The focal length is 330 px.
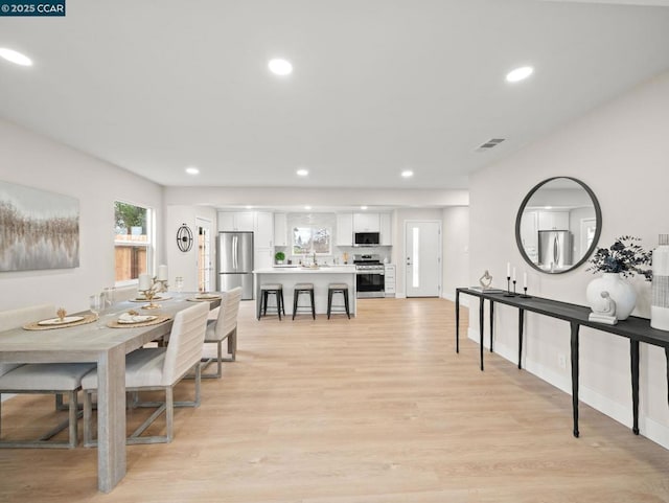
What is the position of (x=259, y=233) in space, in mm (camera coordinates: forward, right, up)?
(8305, -1880, 447)

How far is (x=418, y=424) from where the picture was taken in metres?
2.39

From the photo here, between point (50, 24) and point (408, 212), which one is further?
point (408, 212)

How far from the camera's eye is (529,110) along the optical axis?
2.66m

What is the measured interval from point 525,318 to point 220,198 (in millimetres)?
4980

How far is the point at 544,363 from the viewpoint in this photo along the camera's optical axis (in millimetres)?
3197

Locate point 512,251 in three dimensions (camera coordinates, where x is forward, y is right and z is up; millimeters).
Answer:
(3738, 2018, 0)

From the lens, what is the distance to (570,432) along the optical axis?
2.28m

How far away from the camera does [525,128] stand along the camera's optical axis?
9.93ft

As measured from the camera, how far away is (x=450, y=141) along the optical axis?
345 centimetres

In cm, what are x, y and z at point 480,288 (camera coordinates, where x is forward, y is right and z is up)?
(394, 174, -44)

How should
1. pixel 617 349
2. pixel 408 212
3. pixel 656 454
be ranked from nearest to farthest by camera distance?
1. pixel 656 454
2. pixel 617 349
3. pixel 408 212

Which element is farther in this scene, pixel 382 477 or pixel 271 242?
pixel 271 242

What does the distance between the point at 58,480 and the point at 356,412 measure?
187 centimetres

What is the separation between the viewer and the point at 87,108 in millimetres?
2615

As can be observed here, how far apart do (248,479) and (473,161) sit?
402cm

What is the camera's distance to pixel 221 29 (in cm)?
167

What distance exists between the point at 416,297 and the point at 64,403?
23.2 ft

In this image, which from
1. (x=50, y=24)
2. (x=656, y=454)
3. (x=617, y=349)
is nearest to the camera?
(x=50, y=24)

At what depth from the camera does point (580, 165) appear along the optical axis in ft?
9.12

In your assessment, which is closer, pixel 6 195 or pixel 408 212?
pixel 6 195

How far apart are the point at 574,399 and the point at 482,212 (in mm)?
2669

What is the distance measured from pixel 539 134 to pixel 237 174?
150 inches
